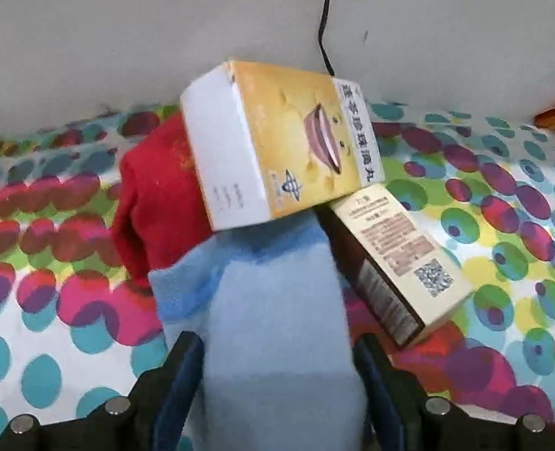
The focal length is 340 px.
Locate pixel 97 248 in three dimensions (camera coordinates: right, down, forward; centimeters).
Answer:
(-8.9, 1.0, 15.3)

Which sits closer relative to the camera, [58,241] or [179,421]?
[179,421]

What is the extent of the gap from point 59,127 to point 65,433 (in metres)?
0.237

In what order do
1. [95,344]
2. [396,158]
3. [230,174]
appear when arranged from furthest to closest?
[396,158] > [95,344] > [230,174]

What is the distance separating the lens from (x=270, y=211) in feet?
0.320

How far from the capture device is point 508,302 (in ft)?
0.444

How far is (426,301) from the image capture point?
0.106 meters

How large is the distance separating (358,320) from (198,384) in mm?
68

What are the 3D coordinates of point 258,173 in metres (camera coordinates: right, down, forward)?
(-0.005, -0.015, 0.096)

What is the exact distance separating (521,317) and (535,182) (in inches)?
4.56

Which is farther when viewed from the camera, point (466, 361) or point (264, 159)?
point (466, 361)

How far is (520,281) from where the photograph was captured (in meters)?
0.142

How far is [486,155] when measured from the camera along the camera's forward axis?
204 mm

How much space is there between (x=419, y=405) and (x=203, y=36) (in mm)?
222

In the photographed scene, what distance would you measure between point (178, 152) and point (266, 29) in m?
0.128

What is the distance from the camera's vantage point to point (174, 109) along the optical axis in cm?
22.3

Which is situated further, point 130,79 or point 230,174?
point 130,79

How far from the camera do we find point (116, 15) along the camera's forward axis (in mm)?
172

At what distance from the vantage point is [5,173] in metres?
0.192

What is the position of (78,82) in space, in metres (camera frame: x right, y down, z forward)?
(-0.144, -0.106, 0.204)

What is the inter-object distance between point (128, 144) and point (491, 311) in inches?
8.89

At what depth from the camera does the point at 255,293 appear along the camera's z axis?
109 mm

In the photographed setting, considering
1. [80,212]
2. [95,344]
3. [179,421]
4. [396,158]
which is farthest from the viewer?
[396,158]
